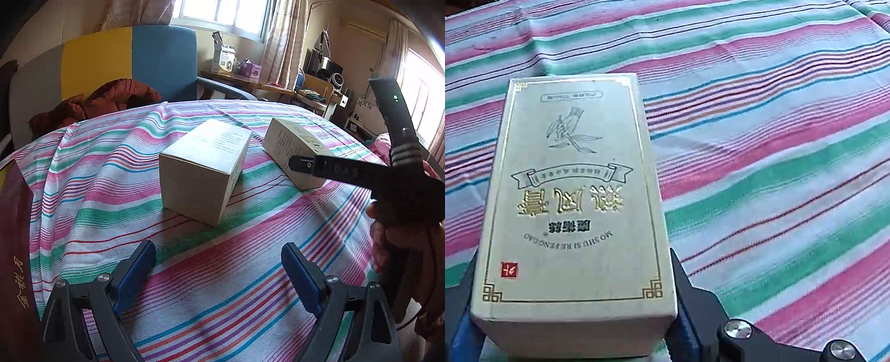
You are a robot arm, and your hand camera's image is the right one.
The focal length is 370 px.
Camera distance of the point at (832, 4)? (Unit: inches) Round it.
Approximately 13 inches.
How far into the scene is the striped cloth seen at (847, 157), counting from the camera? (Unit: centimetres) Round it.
Approximately 18 centimetres.
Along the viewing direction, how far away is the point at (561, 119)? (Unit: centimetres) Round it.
Approximately 12 centimetres.
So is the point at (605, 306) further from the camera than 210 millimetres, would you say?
No.
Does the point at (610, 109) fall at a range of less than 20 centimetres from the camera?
Yes.
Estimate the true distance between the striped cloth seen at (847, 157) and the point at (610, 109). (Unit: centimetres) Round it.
Approximately 13 centimetres.
